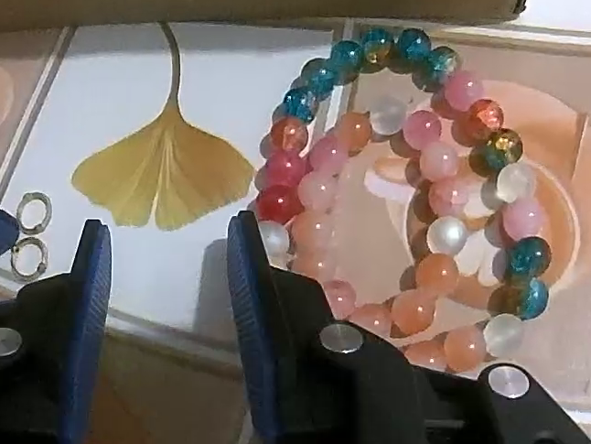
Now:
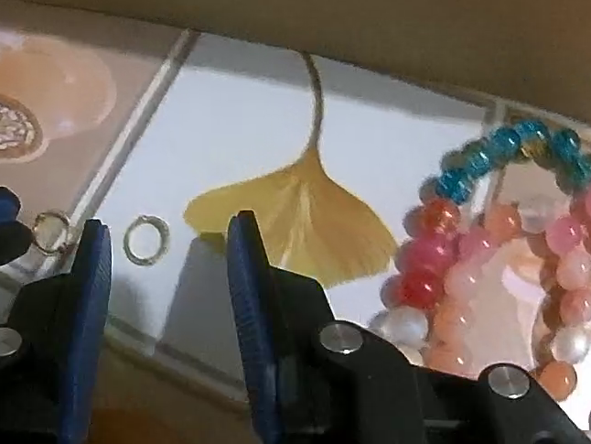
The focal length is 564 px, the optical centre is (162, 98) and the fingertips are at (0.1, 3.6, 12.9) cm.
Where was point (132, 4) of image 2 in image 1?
[21, 16]
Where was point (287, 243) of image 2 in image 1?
[156, 188]
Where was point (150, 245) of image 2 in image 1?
[37, 216]
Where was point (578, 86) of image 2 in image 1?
out of view
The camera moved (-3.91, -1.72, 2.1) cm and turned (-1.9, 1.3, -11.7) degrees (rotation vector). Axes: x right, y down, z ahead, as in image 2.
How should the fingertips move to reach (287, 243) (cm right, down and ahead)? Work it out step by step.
Match in image 1: (156, 188)
Lens distortion: small
Without the rotation = (156, 188) rotated by (1.9, -1.3, 11.7) degrees = (127, 165)
Disparity in x = 127 - 287 = -160 px
Pixels from centre = 127 - 162 = -35 px
Depth = (focal length · move right - pixels from centre · move ahead) / disparity = (564 · (-3.91) - (-35) · 2.1) / (-160) = (-2205.24 - (-73.5)) / (-160) = -2131.74 / (-160) = 13.3 cm
Right of the camera ≈ 3.1 cm
Down from the camera ≈ 3.6 cm
From the fingertips = (right, down, depth) - fingertips = (3.1, 3.6, 13.3) - (0.1, 3.6, 12.9) = (3.0, 0.0, 0.4) cm
Between the fingers? maybe
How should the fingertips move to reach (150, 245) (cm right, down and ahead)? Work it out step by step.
Match in image 1: (37, 216)
Lens distortion: small
Without the rotation = (37, 216) rotated by (1.9, -1.3, 11.7) degrees = (5, 168)
Disparity in x = 5 - 150 = -145 px
Pixels from centre = 5 - 162 = -157 px
Depth = (focal length · move right - pixels from centre · move ahead) / disparity = (564 · (-3.91) - (-157) · 2.1) / (-145) = (-2205.24 - (-329.7)) / (-145) = -1875.54 / (-145) = 12.9 cm
Right of the camera = (x - centre x) · depth / focal length = (150 - 162) · 12.9 / 564 = -0.3 cm
Down from the camera = (y - centre y) · depth / focal length = (245 - 98) · 12.9 / 564 = 3.4 cm
From the fingertips = (right, down, depth) - fingertips = (-0.3, 3.4, 12.9) - (0.1, 3.6, 12.9) = (-0.4, -0.2, 0.0) cm
Between the fingers? yes
